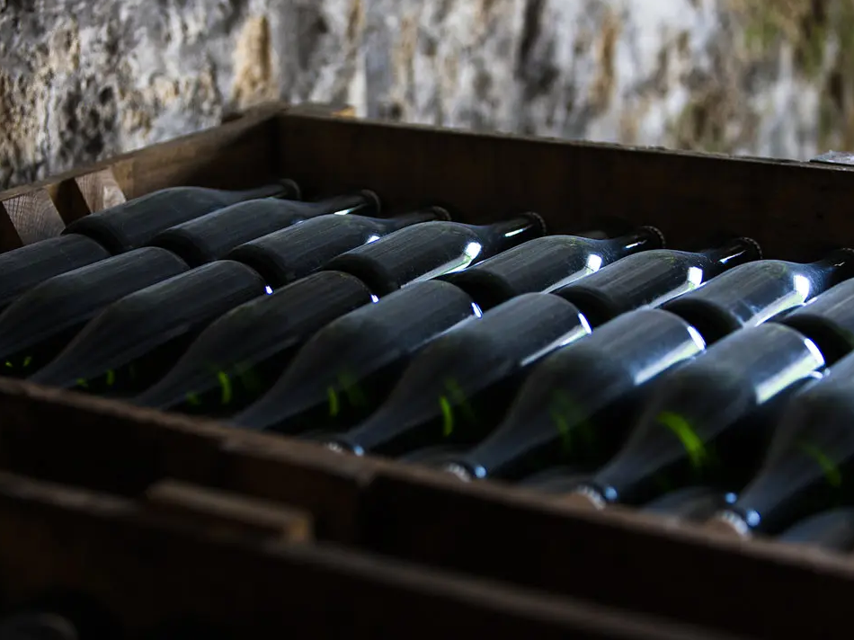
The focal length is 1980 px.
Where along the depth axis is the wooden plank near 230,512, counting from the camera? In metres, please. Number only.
1.434
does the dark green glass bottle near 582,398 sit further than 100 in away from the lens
no
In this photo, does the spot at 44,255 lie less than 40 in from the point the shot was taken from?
no
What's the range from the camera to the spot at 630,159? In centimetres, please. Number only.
233.9
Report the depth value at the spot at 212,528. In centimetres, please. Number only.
143.0
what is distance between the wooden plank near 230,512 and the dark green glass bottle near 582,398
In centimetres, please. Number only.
42.2
